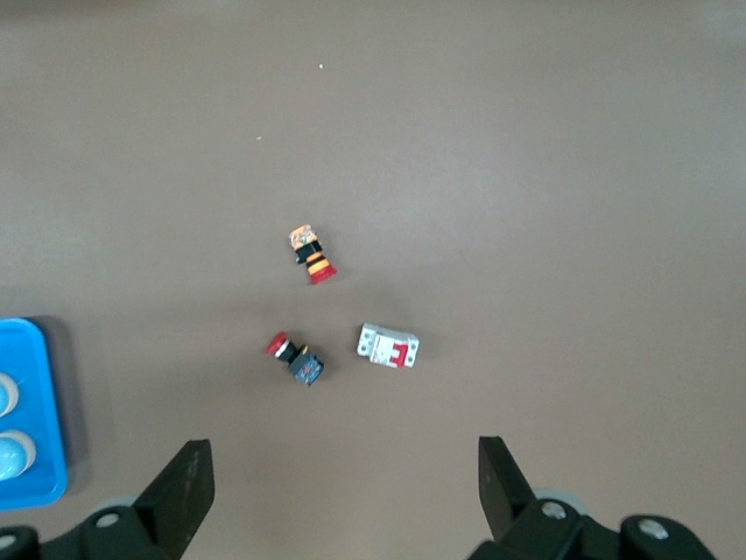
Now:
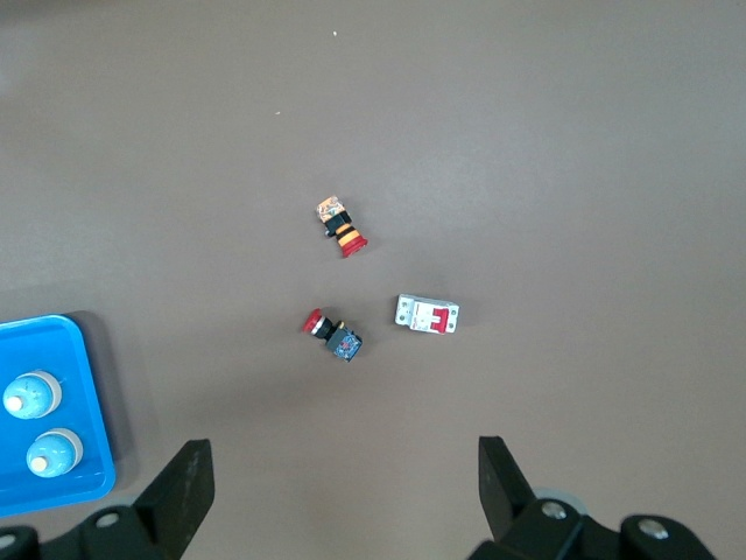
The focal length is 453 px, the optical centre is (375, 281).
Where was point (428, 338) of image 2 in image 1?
[387, 371]
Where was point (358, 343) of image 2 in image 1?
[319, 368]
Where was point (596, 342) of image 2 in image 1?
[548, 383]
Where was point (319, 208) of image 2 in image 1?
[292, 235]
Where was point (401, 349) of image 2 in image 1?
[361, 376]
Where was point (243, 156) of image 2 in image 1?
[220, 177]
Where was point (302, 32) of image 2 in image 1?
[289, 61]
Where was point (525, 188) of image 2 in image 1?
[492, 232]
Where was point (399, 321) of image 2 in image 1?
[360, 351]
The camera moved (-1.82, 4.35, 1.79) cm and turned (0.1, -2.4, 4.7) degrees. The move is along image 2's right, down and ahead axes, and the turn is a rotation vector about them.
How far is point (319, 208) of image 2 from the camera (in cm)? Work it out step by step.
In image 1: (292, 235)
Lens distortion: small
Corrected for the turn = (292, 235) rotated by (-0.1, 2.4, -4.7) degrees = (308, 242)
Parallax in y = 242 − 208 = 34 px
Pixels from centre = 242 − 281 = -39 px
Depth = (focal length × move down − pixels from centre × move ahead) ÷ parallax = (453 × 4.35 − (-39) × 1.79) ÷ 34 = (1970.55 − (-69.81)) ÷ 34 = 2040.36 ÷ 34 = 60.0 cm
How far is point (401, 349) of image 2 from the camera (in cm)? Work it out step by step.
In image 1: (361, 376)
Lens distortion: small
Corrected for the turn = (361, 376) rotated by (-0.1, 2.4, -4.7) degrees = (388, 377)
Parallax in y = 377 − 349 = 28 px
Pixels from centre = 377 − 281 = 96 px
Depth = (focal length × move down − pixels from centre × move ahead) ÷ parallax = (453 × 4.35 − 96 × 1.79) ÷ 28 = (1970.55 − 171.84) ÷ 28 = 1798.71 ÷ 28 = 64.2 cm
